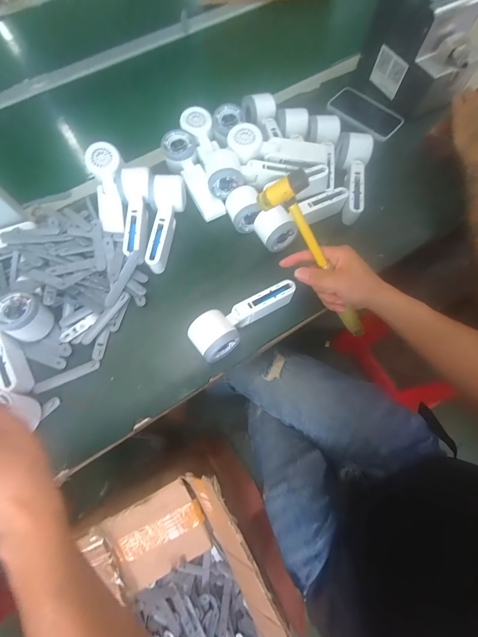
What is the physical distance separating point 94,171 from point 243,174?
0.251m

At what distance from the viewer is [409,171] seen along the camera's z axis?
1.736ft

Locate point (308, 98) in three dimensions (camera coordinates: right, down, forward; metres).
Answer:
(0.145, -0.458, 0.598)

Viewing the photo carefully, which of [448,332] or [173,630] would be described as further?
[173,630]

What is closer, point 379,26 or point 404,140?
point 404,140

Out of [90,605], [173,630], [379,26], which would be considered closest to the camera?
[90,605]

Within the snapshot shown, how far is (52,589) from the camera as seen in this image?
22.9cm

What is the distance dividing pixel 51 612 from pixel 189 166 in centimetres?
56.5

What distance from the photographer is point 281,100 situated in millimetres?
598

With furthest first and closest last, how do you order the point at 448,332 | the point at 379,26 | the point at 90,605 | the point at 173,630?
the point at 379,26
the point at 173,630
the point at 448,332
the point at 90,605

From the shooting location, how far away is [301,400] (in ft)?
1.623

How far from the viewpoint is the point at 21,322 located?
38.8cm

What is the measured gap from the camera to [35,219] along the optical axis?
50.3cm

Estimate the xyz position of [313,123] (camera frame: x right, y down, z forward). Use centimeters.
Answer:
(13.1, -34.4, 50.6)

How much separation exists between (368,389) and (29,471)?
476mm

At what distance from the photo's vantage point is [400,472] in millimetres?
442

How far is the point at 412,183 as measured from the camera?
524 millimetres

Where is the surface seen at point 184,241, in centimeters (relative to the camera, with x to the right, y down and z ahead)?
(-9.3, -13.0, 48.8)

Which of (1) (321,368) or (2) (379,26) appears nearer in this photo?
(1) (321,368)

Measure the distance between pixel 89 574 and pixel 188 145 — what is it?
58.2 cm

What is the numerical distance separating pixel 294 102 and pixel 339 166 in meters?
0.207

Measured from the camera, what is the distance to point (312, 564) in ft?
1.353

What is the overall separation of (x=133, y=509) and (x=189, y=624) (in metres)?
0.242
